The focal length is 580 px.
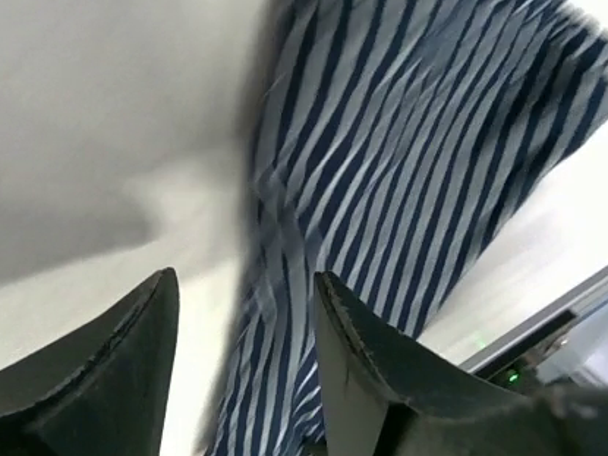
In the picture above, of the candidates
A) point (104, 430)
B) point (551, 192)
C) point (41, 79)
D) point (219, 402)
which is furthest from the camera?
point (551, 192)

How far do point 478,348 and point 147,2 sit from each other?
1.249 feet

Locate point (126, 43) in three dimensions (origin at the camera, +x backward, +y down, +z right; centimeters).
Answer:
(-11.6, -3.8, -3.7)

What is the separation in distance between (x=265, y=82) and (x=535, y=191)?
201mm

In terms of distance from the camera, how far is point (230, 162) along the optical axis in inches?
6.15

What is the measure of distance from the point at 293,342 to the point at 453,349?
21.0 cm

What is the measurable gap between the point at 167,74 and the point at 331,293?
6.0cm

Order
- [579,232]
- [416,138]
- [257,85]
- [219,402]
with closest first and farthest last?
[257,85] → [416,138] → [219,402] → [579,232]

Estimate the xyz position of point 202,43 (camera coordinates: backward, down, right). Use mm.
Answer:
(-127, -41, -23)

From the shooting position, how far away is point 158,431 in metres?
0.124

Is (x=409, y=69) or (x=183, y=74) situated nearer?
(x=183, y=74)

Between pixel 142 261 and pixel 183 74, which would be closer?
pixel 183 74

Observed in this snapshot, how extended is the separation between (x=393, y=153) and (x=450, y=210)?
4.5 centimetres

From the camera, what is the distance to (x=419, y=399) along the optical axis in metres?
0.070

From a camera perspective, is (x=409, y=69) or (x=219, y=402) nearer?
(x=409, y=69)

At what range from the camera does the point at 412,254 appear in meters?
0.224

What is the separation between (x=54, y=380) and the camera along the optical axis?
0.078 m

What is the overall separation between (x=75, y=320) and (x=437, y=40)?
0.128 metres

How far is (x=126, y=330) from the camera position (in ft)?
0.327

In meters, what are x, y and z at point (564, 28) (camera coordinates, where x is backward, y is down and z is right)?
(-0.192, -0.065, 0.085)

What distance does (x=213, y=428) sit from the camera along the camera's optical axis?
0.256 m

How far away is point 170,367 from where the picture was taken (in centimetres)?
13.7

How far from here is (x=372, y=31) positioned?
0.483 ft
